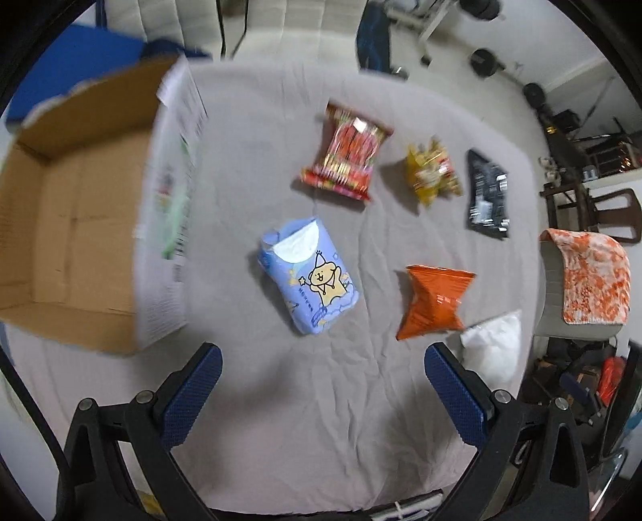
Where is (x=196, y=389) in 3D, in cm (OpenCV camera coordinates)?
(-5.3, 4.9, 8.4)

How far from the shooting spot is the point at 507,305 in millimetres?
271

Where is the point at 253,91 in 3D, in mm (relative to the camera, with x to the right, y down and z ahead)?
(-77, -200, 212)

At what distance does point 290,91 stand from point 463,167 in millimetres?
230

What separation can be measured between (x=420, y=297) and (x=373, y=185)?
0.123m

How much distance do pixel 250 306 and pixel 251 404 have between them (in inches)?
3.92

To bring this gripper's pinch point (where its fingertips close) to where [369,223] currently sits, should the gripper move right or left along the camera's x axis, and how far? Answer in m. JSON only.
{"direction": "right", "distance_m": 0.046}

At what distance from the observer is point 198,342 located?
0.667 feet

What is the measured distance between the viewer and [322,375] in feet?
0.735

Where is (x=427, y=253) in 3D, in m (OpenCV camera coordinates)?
(0.112, -0.019, 0.247)

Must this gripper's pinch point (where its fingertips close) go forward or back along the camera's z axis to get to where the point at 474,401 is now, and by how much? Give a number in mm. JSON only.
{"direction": "back", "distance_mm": 66}

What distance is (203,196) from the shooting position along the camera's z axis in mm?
206

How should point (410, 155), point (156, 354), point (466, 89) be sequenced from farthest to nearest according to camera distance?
point (466, 89) → point (410, 155) → point (156, 354)

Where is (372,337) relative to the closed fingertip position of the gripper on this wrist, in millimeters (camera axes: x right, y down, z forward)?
(50, 31, 104)

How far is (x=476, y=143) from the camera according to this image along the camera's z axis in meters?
0.264

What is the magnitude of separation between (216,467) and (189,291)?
8.35 inches

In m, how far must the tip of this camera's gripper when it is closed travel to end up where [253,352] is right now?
0.112

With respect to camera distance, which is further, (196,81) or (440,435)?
(440,435)

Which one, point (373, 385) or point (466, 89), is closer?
point (373, 385)

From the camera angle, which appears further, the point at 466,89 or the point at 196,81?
the point at 466,89

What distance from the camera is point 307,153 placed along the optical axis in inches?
8.84

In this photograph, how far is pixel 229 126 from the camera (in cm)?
21.0

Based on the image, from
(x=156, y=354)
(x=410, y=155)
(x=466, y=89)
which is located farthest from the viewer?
(x=466, y=89)

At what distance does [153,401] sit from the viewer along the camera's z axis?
63 mm

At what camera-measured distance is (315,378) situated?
0.223 meters

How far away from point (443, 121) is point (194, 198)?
0.315 metres

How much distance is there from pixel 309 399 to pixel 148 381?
172mm
